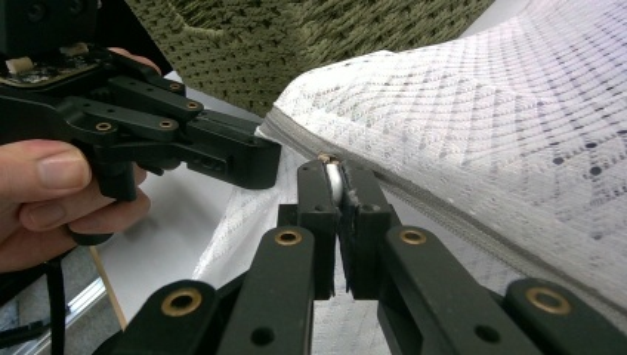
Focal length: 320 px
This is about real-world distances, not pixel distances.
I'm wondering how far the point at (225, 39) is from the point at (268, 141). 5.1 in.
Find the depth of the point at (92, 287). 45.8 in.
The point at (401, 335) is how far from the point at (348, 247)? 0.9 in.
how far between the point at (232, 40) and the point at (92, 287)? 51.2 in.
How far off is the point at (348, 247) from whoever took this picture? 3.3 in.
